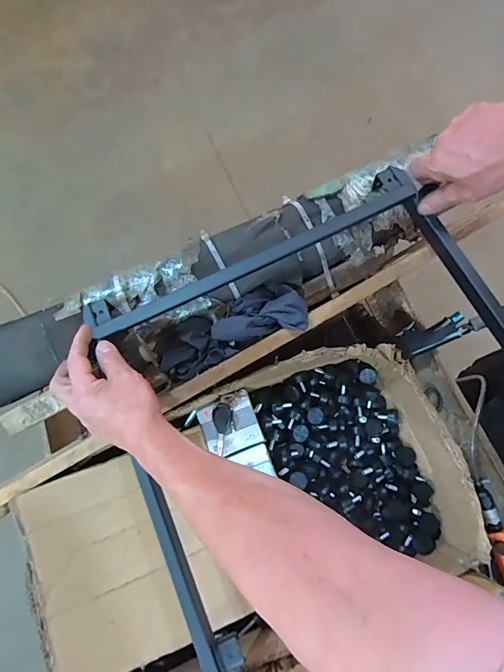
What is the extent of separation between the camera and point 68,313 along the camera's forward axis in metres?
0.545

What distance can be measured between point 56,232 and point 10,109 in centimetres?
88.9

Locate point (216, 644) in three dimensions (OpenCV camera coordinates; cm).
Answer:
(-3.8, 33.1, 41.2)

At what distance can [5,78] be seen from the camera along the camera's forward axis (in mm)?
2029

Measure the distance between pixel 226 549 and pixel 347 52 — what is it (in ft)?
6.874

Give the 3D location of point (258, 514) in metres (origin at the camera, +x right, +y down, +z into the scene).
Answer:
(0.005, 0.144, 0.309)

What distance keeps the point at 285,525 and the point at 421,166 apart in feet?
1.374

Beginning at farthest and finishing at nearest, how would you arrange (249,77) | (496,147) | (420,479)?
1. (249,77)
2. (420,479)
3. (496,147)

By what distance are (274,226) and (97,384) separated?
1.068 feet

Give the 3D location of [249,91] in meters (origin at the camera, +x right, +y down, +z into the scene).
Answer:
(-0.012, -1.124, 1.763)

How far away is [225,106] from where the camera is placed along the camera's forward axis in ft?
5.768

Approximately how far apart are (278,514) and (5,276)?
67.53 inches

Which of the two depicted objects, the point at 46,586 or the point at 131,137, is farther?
the point at 131,137

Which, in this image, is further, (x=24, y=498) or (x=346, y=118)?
(x=346, y=118)

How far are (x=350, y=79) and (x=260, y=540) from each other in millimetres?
2040

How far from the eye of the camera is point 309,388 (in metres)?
0.628

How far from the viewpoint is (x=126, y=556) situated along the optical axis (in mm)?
516

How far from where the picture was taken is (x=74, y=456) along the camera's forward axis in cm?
51.3

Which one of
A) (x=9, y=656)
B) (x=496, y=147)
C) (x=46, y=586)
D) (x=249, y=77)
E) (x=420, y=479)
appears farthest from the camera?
(x=249, y=77)

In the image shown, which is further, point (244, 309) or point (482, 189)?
point (244, 309)

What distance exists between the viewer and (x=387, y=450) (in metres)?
0.620

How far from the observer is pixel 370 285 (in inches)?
21.90

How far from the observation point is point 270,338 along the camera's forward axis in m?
0.541
